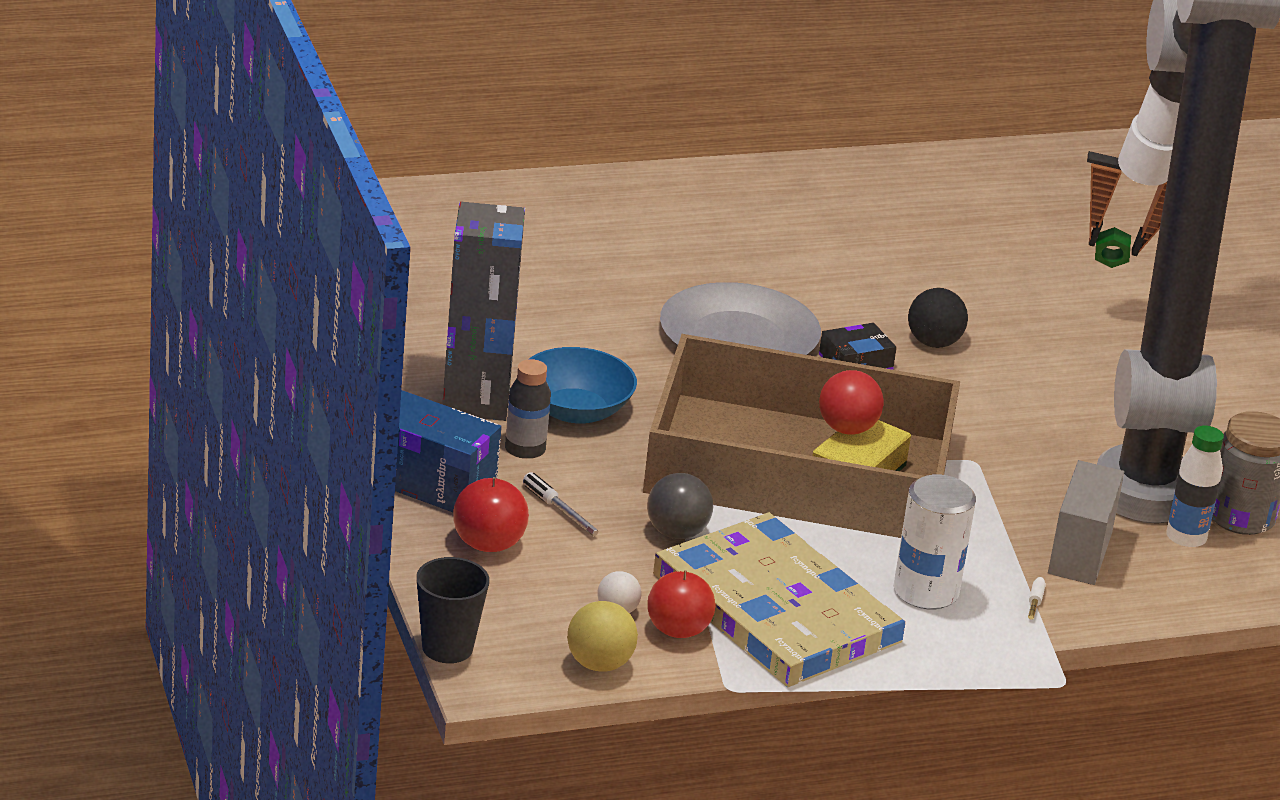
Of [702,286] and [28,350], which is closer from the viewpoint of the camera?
[702,286]

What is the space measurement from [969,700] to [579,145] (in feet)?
4.899

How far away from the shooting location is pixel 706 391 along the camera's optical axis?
358.5 cm

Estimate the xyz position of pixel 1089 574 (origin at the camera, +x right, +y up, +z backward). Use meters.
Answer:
(0.452, -0.176, -3.362)

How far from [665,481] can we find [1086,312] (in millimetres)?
711

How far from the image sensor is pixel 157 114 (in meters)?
3.797

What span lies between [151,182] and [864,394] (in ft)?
6.601

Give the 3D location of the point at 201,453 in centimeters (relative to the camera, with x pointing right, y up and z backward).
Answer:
(-48.7, -5.9, -371.1)

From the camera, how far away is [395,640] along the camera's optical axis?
13.893 feet

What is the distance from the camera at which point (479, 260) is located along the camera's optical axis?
11.217 ft

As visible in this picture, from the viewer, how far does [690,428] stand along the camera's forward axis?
3.538 meters

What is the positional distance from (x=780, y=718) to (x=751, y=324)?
657 millimetres

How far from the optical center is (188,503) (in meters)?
3.822

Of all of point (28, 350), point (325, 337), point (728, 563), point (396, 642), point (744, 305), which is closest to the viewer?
point (325, 337)

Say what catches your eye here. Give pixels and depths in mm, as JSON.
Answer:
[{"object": "ball", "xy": [620, 590], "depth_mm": 3223}, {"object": "can", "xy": [934, 541], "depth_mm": 3258}]

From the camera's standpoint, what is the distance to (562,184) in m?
3.969

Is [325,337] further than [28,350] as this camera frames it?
No

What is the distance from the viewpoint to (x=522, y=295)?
147.40 inches
